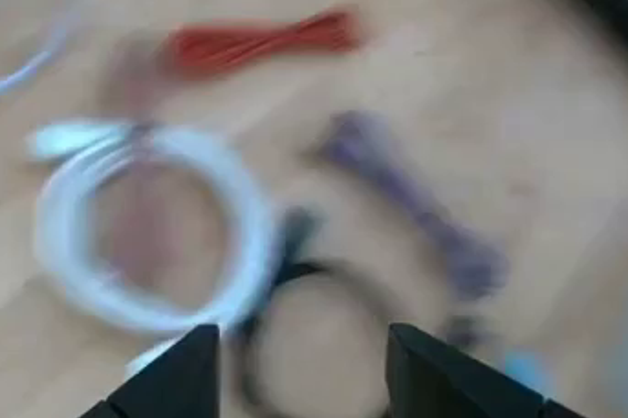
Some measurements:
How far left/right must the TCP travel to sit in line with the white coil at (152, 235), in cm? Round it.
left by 7
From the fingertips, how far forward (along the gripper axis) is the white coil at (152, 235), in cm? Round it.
24
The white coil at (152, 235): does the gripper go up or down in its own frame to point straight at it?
down
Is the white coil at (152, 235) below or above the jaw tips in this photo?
above
